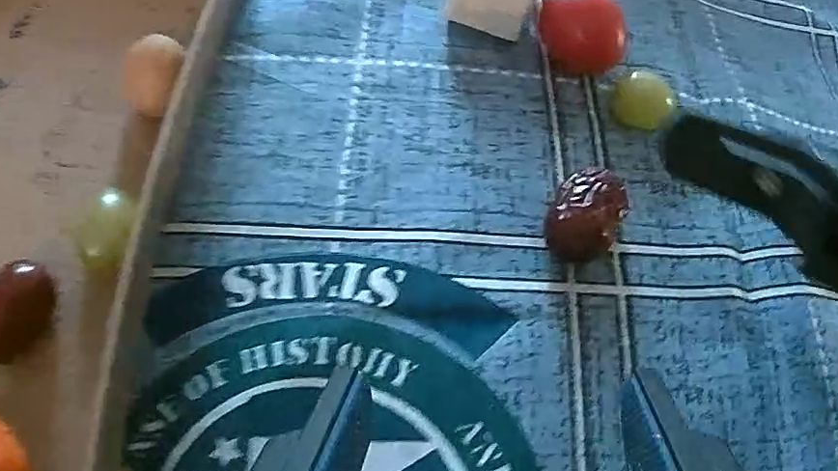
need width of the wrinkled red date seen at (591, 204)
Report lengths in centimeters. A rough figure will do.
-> 2 centimetres
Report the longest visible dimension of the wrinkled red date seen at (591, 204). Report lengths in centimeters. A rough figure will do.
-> 3 centimetres
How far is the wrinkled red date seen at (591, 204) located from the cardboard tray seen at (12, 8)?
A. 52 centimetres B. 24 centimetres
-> B
